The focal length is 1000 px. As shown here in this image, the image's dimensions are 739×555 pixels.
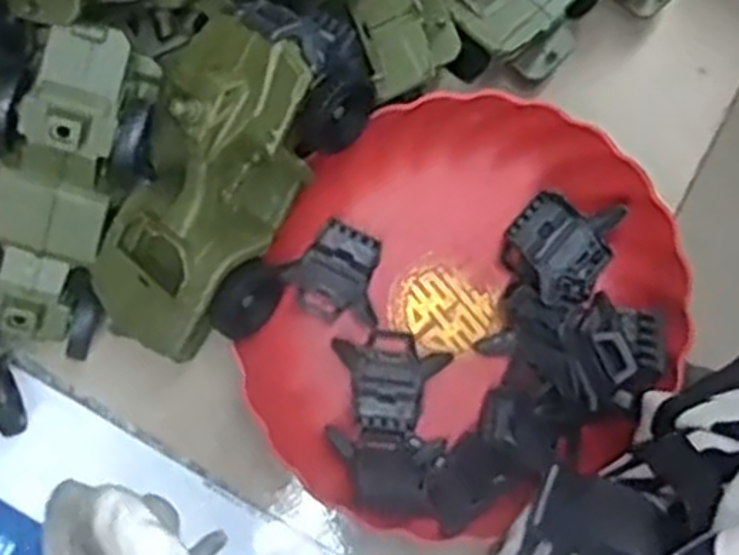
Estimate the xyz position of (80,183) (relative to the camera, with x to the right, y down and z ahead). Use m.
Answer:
(-0.155, -0.050, 0.526)

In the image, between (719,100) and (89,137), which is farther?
(719,100)

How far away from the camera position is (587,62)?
0.638 meters

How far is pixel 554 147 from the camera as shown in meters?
0.578

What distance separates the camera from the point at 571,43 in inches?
24.43

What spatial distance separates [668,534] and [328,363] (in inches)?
9.44

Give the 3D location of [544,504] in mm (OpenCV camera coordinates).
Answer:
(70, 91, 415)

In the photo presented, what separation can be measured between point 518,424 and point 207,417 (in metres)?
0.181

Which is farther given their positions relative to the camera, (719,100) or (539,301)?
(719,100)

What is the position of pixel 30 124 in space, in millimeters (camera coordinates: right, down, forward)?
(-175, -79, 502)

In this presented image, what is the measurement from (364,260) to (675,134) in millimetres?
216

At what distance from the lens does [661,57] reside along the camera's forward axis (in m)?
0.629

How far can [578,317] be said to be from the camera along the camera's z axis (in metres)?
0.571

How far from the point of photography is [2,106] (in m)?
0.483

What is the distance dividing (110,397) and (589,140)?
0.317 m

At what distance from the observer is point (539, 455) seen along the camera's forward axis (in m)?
0.571

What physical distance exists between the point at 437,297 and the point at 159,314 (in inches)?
6.91

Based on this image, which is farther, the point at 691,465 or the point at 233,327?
the point at 233,327

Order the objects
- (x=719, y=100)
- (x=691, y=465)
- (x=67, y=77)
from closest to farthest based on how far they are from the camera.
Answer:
(x=691, y=465), (x=67, y=77), (x=719, y=100)

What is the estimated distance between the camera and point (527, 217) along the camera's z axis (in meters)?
0.579

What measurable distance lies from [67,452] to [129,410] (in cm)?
4.3

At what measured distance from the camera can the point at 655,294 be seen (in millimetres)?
580

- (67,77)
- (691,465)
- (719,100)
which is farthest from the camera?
(719,100)
